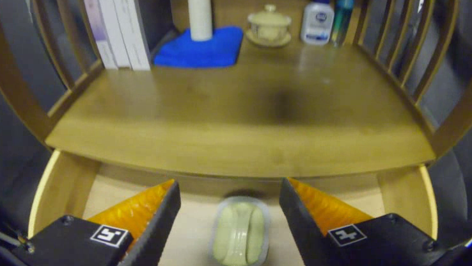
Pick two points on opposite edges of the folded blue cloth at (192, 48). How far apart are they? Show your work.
True span ≈ 14.2 cm
Edges: (159, 50), (240, 46)
Span in pixels = √((240 − 159)² + (50 − 46)²) = 81 px
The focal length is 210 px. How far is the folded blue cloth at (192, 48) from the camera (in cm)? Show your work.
Distance = focal length × true span / span in pixels = 210 × 14.2 / 81 = 36.8 cm
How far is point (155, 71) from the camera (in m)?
0.317
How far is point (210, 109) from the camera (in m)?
0.243
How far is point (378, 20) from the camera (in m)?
0.299
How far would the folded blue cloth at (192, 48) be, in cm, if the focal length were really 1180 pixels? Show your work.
Distance = focal length × true span / span in pixels = 1180 × 14.2 / 81 = 206.9 cm
